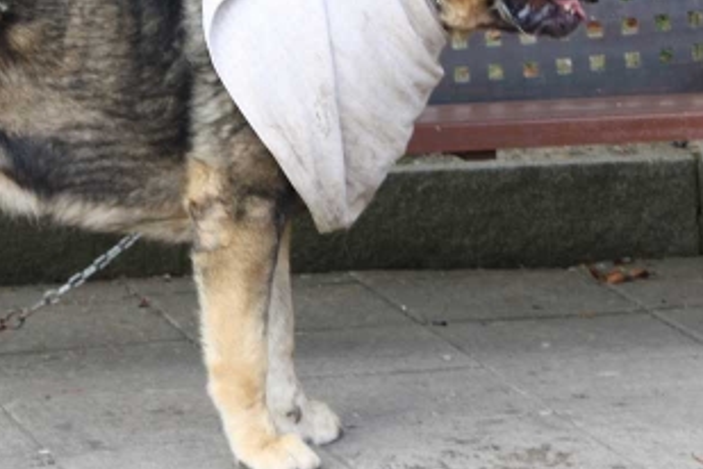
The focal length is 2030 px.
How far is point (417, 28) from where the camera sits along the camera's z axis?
5.02 metres

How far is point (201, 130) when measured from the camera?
195 inches

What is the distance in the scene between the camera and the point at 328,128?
489cm

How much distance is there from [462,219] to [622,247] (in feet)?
1.93

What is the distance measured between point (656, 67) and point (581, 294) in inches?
31.8

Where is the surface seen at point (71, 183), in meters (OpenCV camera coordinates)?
(-0.69, -0.13, 4.98)

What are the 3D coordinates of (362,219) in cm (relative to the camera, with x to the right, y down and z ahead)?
(4, -5, 687)

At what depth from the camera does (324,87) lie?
4.87m

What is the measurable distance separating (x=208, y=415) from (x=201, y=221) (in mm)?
800

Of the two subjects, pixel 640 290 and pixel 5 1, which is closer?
pixel 5 1

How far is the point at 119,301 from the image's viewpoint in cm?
669

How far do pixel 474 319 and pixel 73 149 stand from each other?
1.97 m

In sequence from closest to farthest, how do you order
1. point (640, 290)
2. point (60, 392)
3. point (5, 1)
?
1. point (5, 1)
2. point (60, 392)
3. point (640, 290)

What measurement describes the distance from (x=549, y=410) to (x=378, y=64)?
1211 mm

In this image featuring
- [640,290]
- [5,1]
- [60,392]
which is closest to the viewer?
[5,1]

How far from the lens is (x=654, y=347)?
6.25 meters

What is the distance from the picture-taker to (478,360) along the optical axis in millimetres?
6105

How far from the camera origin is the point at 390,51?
16.3 feet

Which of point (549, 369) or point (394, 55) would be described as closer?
point (394, 55)

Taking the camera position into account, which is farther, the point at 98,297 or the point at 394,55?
the point at 98,297

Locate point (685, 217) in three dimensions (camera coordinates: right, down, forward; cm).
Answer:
(116, -6, 713)

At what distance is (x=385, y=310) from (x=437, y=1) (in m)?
1.74

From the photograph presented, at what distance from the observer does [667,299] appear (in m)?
6.75
